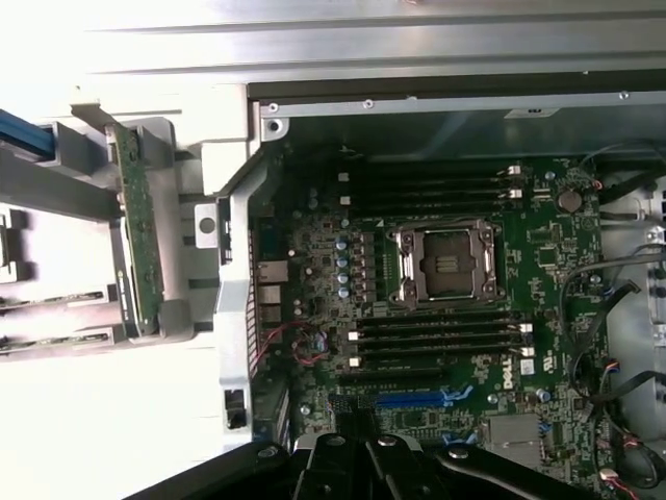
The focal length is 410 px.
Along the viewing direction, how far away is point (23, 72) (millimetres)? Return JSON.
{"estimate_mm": 382}

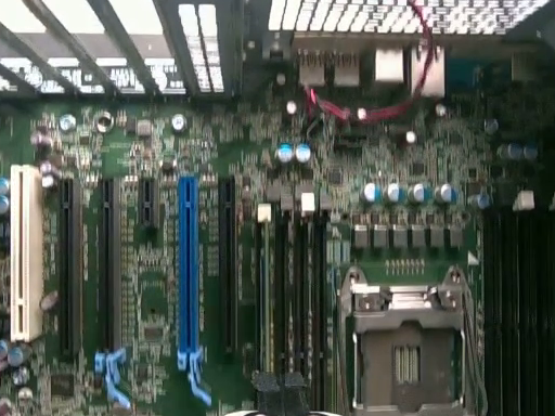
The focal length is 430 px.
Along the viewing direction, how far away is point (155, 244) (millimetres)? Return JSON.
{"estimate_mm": 223}

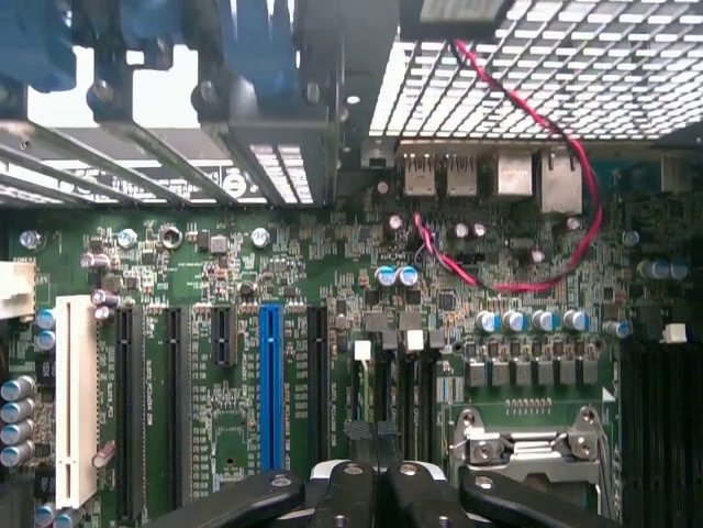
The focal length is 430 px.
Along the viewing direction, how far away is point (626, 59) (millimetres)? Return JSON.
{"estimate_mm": 102}

